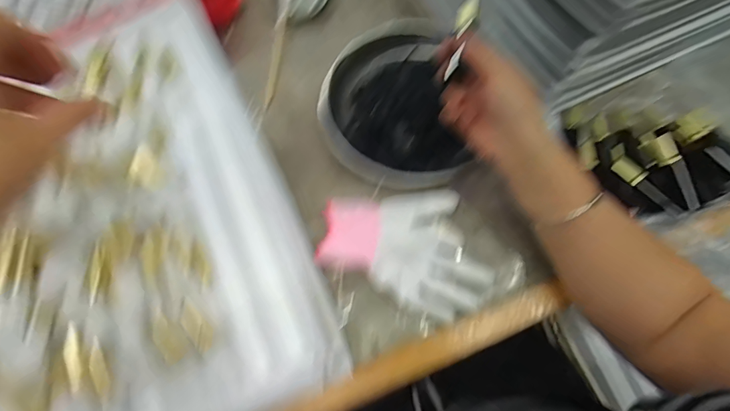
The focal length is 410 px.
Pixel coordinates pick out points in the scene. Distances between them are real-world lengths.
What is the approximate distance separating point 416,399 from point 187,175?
327mm

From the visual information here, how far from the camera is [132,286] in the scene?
0.326 meters

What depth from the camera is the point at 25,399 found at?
0.292m

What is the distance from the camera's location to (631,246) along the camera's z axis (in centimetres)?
36.2

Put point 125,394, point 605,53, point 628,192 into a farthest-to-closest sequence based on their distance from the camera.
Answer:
point 628,192
point 605,53
point 125,394

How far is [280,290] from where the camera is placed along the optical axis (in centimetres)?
33.6

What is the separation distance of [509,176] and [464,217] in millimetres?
77

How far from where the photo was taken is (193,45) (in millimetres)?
433

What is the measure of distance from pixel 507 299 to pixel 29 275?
40.7 centimetres

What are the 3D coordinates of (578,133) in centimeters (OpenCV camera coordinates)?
(24.4, -8.2, 46.6)

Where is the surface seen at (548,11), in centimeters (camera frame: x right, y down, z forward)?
(17.1, -18.2, 38.2)

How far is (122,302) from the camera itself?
1.041ft

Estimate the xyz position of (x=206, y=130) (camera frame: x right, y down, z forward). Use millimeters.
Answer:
(-154, -72, 397)

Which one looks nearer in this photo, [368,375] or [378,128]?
[368,375]

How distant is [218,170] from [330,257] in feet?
0.453

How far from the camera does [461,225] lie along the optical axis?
0.431 metres

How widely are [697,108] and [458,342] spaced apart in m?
0.369

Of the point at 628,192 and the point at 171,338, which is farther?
the point at 628,192

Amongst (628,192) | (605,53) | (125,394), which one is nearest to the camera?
(125,394)

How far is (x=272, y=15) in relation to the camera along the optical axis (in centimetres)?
55.0

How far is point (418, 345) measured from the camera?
391 millimetres

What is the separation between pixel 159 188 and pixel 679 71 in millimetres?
629

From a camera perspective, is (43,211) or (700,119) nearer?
(43,211)
